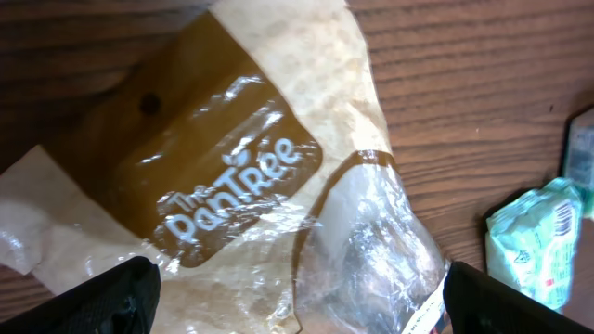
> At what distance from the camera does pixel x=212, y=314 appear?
13.9 cm.
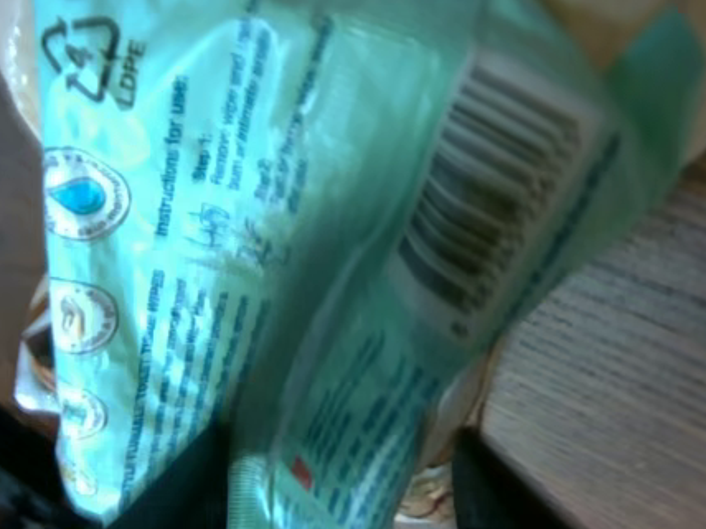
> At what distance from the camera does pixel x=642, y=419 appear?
12.1 cm.
